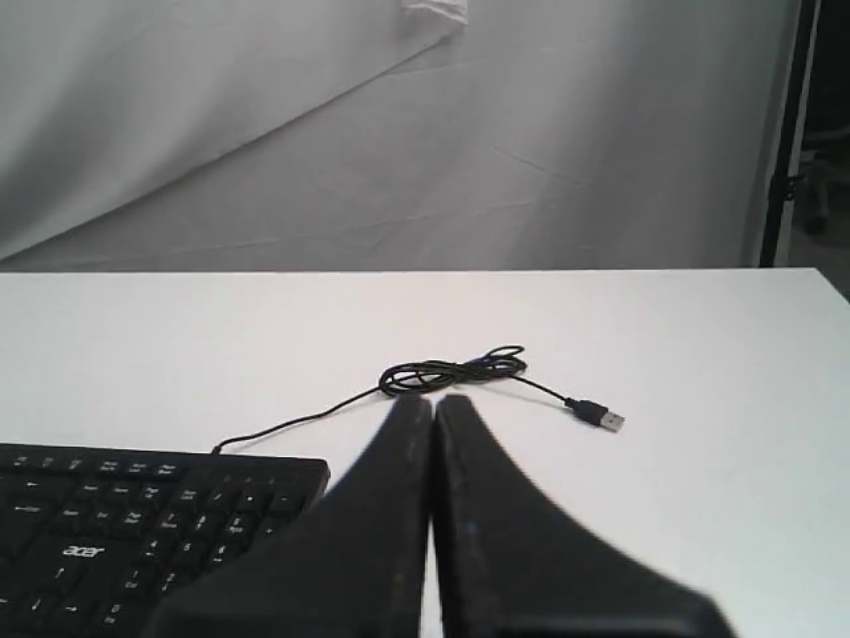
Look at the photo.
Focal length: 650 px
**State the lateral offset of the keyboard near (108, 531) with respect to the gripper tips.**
With respect to the gripper tips, the lateral displacement of the keyboard near (108, 531) is 16.8 centimeters left.

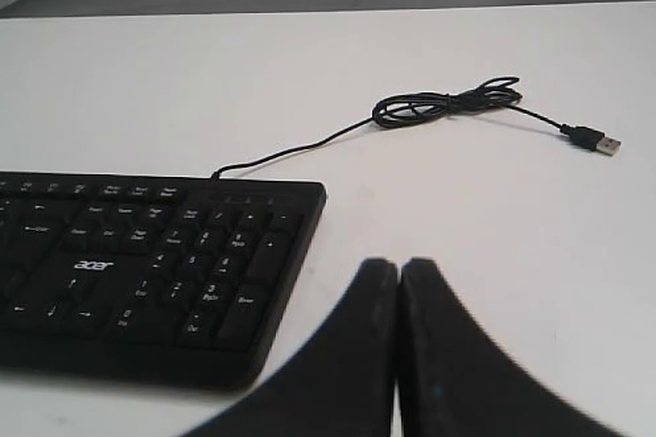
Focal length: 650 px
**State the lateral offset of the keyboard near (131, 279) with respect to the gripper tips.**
With respect to the gripper tips, the lateral displacement of the keyboard near (131, 279) is 13.5 centimeters left.

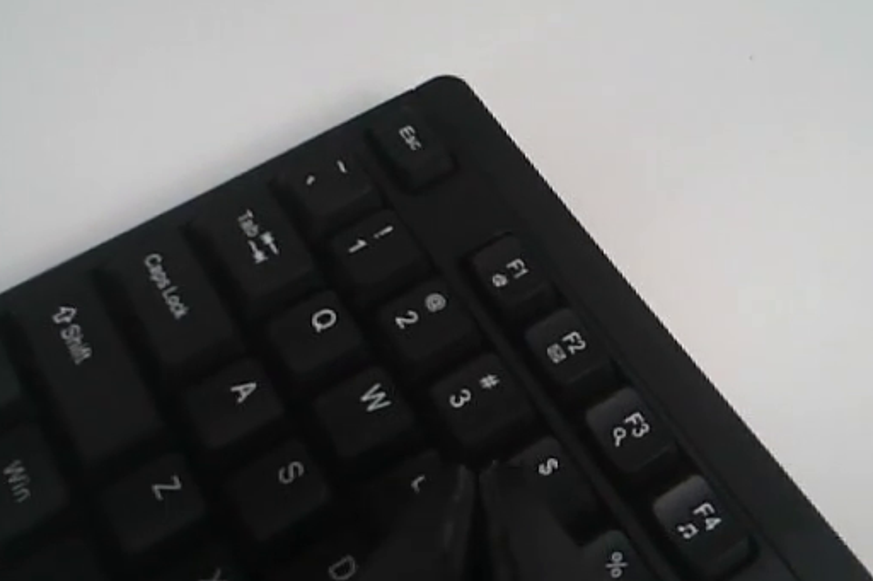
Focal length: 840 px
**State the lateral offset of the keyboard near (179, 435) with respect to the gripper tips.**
With respect to the gripper tips, the lateral displacement of the keyboard near (179, 435) is 5.2 centimeters left.

